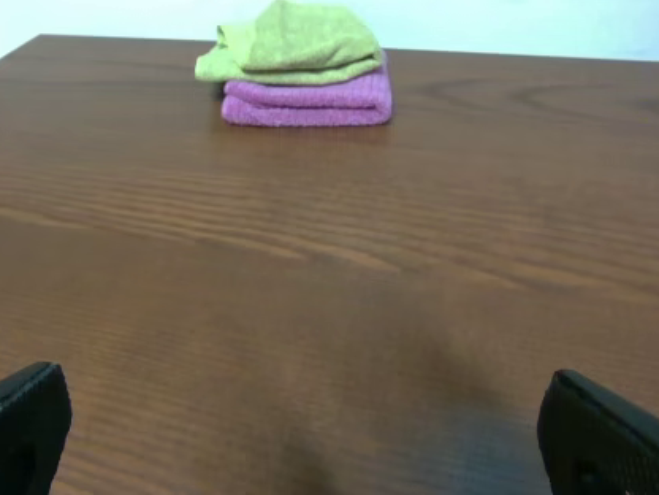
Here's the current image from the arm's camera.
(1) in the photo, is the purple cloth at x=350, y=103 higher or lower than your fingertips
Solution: The purple cloth at x=350, y=103 is higher in the photo.
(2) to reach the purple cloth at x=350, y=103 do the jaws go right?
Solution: yes
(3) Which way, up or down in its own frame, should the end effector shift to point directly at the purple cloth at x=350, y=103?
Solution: The gripper should go down.
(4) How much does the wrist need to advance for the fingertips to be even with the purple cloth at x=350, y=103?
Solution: The purple cloth at x=350, y=103: 36.6 cm.
